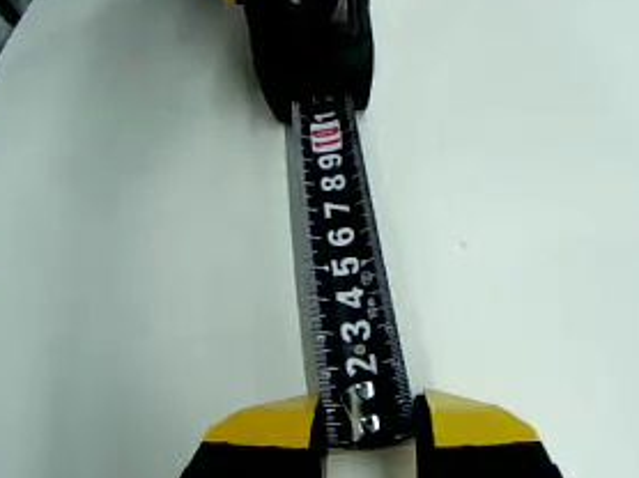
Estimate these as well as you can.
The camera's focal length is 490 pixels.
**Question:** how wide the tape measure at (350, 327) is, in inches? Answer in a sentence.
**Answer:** The width across the tape measure at (350, 327) works out to 1 inch.

